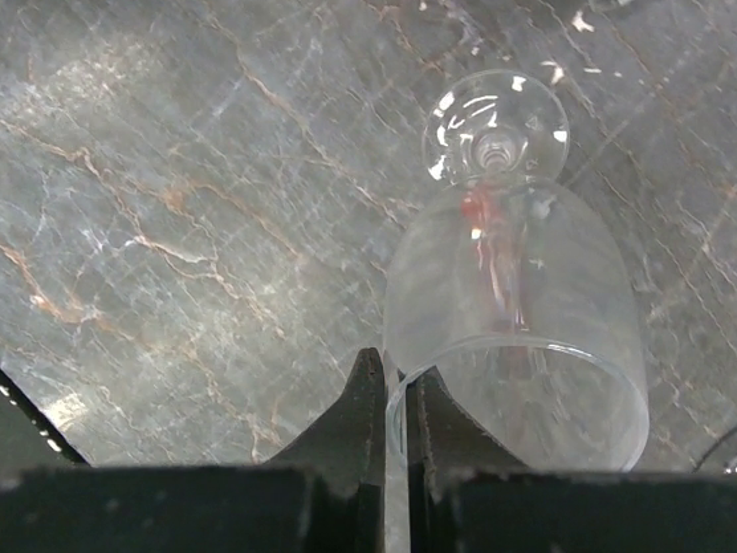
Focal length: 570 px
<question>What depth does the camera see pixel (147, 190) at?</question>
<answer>Around 292 millimeters.</answer>
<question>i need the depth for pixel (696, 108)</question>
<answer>Around 281 millimeters.</answer>
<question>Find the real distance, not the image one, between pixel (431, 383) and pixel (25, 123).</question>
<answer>About 259 millimeters.</answer>
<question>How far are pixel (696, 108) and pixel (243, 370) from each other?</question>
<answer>Straight line: 276 millimeters.</answer>
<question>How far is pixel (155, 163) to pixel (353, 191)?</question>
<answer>97 millimeters</answer>
